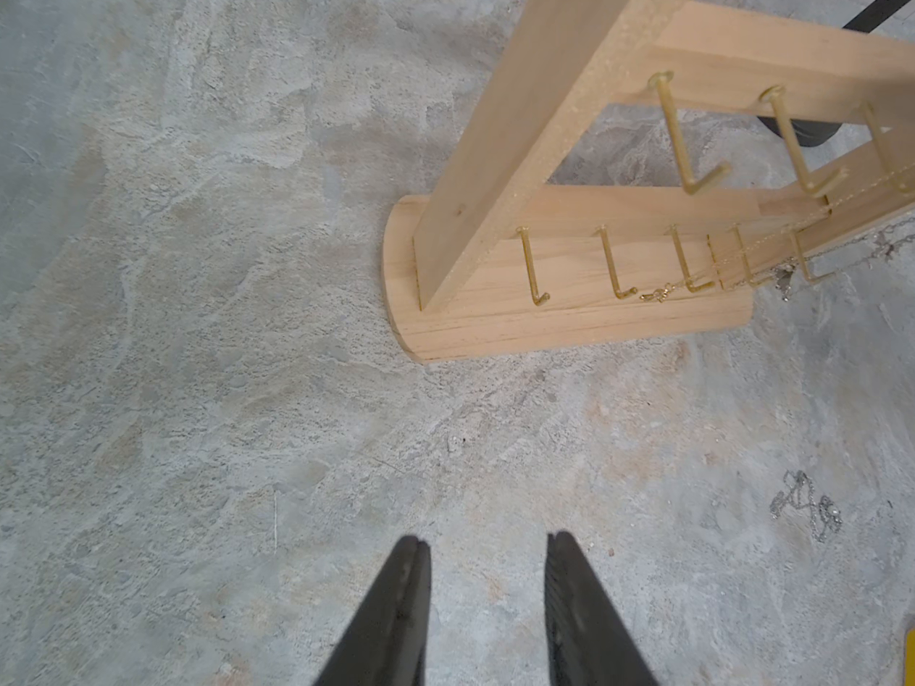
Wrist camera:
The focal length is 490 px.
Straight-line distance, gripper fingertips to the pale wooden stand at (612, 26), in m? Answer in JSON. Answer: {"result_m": 0.10}
